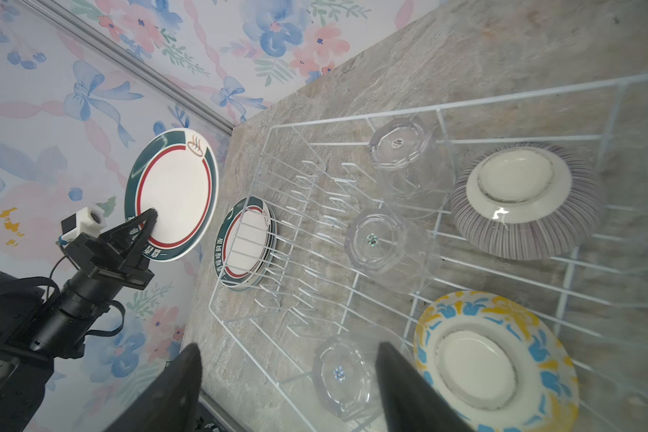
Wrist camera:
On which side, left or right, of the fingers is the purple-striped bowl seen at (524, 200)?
Right.
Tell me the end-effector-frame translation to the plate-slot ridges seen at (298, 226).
Right: 2.5 cm / down: 14.9 cm / forward: 37.2 cm.
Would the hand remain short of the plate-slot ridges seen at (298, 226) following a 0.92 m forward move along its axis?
No.
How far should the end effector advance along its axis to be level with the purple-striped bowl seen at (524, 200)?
Approximately 12.2 cm.
